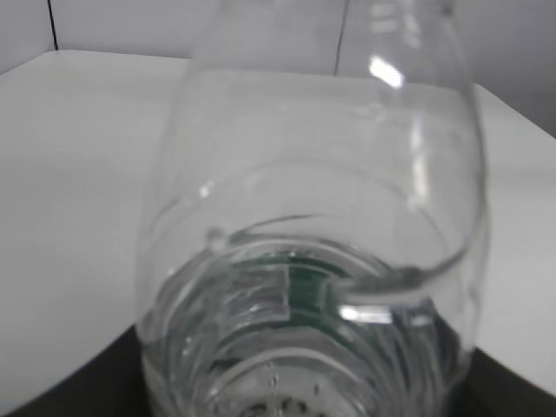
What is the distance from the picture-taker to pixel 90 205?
0.950 feet

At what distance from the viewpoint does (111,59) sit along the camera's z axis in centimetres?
57.5

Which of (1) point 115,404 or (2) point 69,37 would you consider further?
(2) point 69,37

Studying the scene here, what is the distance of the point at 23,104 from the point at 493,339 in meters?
0.445

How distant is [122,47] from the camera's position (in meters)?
0.608

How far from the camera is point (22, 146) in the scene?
1.154 ft

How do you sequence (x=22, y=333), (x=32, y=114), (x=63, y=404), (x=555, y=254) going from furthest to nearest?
(x=32, y=114), (x=555, y=254), (x=22, y=333), (x=63, y=404)

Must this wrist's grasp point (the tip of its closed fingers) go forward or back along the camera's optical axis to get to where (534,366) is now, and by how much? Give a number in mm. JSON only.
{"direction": "forward", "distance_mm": 82}

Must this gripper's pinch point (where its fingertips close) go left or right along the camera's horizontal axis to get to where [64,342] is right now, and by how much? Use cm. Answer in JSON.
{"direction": "left", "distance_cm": 9.9}

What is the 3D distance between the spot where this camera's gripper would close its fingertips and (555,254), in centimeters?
23.7

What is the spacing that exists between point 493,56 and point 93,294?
59.5 cm

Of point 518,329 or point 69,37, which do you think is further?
point 69,37

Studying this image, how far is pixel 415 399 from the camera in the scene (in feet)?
0.318

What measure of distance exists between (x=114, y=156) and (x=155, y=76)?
0.212 meters

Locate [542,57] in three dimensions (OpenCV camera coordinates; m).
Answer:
(0.363, -0.188, 0.593)

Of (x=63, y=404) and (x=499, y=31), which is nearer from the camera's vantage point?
(x=63, y=404)

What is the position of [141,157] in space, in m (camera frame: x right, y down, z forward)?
(-0.113, -0.030, 0.352)

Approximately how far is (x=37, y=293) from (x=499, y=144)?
41.5 centimetres

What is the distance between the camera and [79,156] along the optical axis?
1.131 ft

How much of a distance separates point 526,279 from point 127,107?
0.381 m

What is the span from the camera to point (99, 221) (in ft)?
0.904

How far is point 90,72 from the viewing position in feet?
1.711

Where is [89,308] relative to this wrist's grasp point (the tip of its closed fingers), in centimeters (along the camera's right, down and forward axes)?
(-9.6, 2.1, 9.4)

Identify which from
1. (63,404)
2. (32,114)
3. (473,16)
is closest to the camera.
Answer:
(63,404)

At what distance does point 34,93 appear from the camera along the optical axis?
0.452m

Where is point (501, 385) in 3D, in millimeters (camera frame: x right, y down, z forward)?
(38, 33, 74)

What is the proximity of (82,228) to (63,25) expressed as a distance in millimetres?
444
